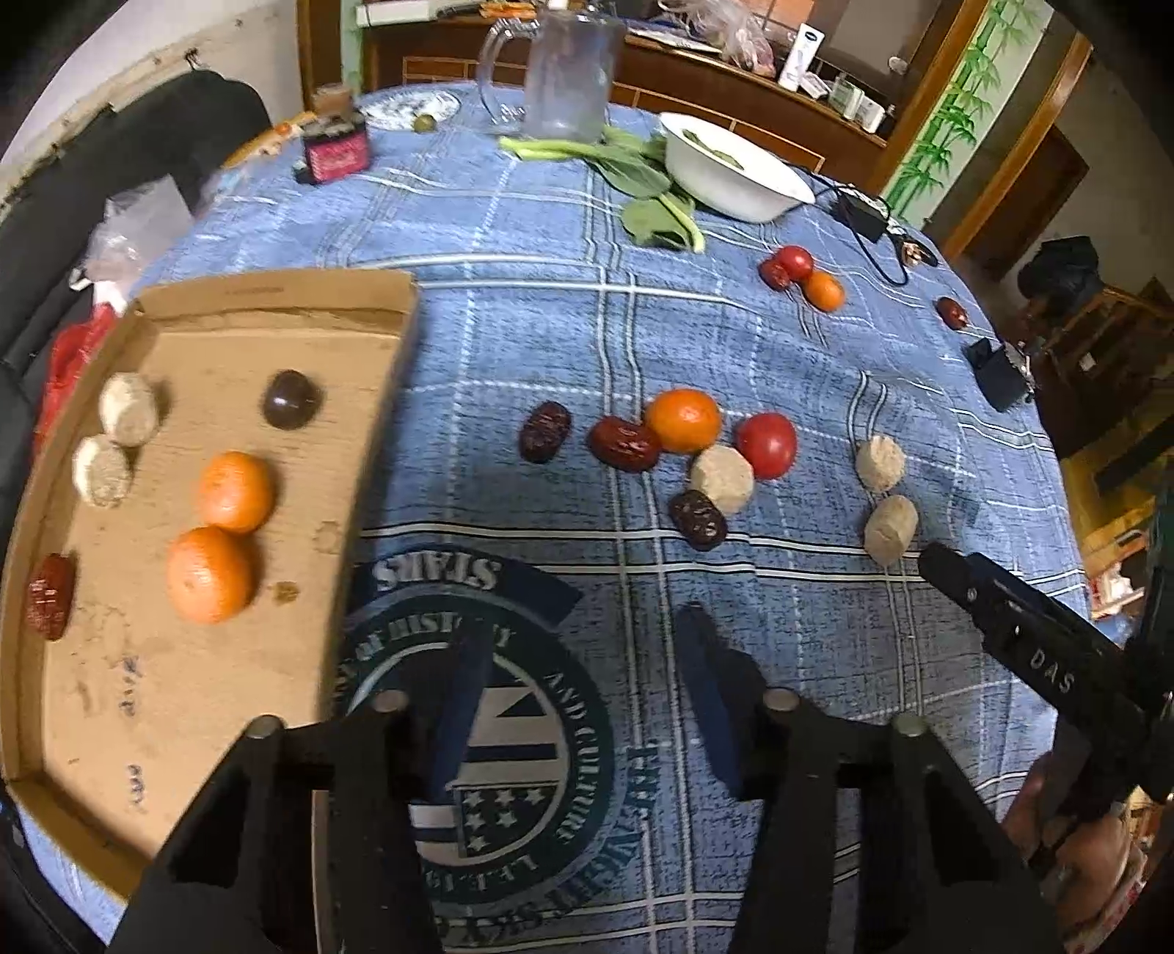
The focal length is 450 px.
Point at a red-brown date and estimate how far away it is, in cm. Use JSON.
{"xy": [625, 445], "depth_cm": 18.4}
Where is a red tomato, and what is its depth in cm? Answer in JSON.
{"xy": [764, 439], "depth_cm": 19.4}
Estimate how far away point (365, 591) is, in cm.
15.3
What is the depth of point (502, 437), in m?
0.192
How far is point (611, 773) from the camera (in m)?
0.142
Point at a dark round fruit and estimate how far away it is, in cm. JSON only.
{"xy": [291, 402], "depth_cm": 16.0}
